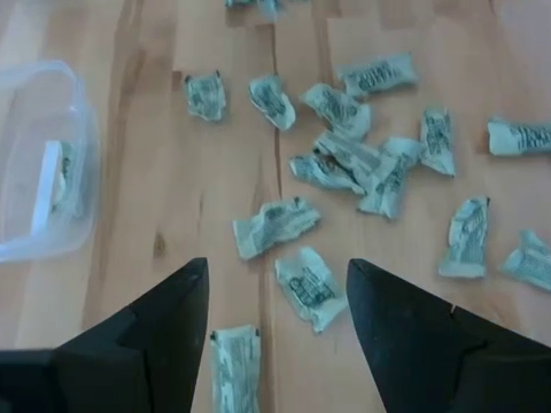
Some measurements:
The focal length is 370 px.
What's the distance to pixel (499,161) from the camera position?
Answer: About 25.6 cm.
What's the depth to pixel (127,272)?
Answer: Close to 23.9 cm.
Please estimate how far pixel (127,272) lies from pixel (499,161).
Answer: Straight line: 25.7 cm.
